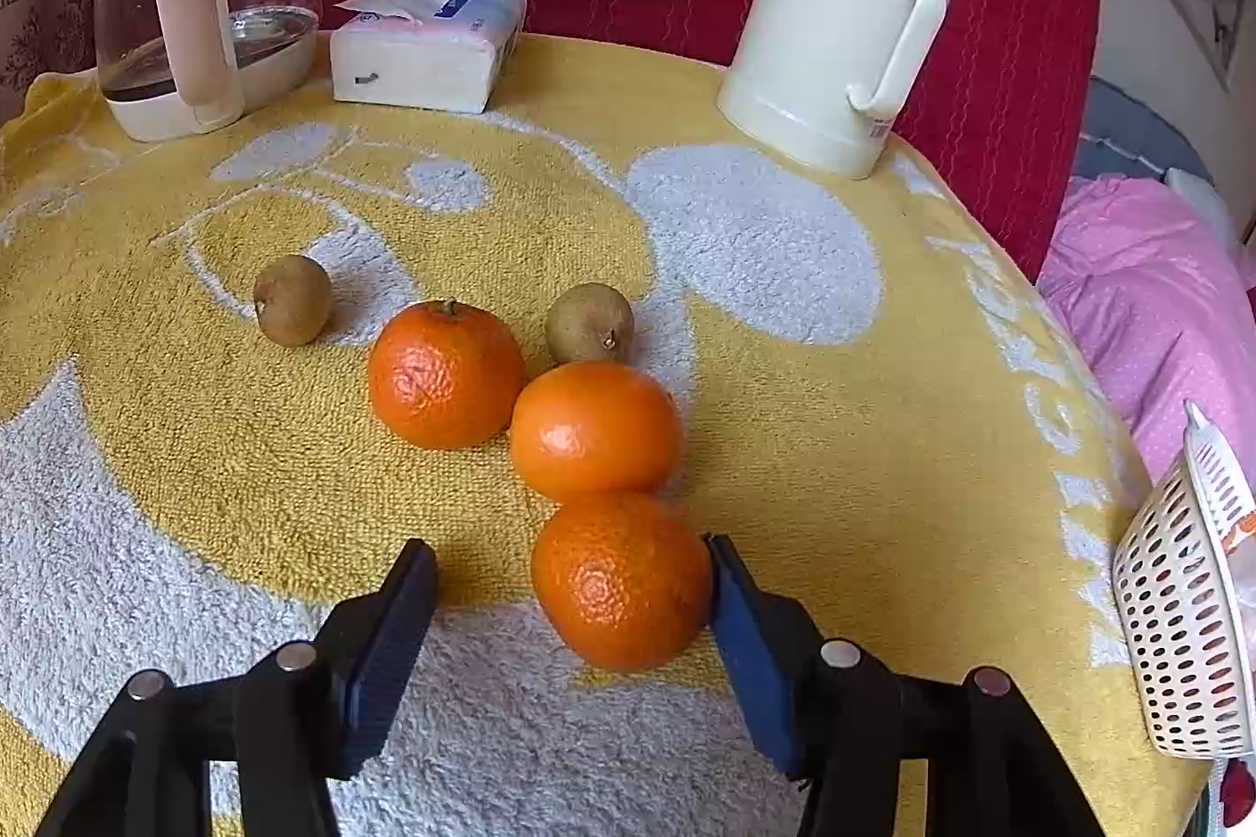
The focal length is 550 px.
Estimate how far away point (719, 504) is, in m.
0.146
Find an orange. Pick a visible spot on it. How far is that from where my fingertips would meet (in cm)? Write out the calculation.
Where the fingertips would meet: pixel (566, 549), depth: about 13.1 cm
Orange: pixel (619, 564), depth: about 9.5 cm
Ahead = object depth - fingertip depth = 9.5 - 13.1 = -3.6 cm
Right of the fingertips: about 1.0 cm
Down from the fingertips: about -0.6 cm
Distance = sqrt(ahead^2 + right^2 + down^2) = sqrt((-3.6)^2 + 1.0^2 + (-0.6)^2) = 3.8 cm
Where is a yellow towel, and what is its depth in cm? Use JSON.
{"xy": [100, 480], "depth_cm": 11.4}
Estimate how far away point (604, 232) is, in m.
0.206
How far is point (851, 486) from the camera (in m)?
0.157
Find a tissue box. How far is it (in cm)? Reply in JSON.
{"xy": [441, 61], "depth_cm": 23.9}
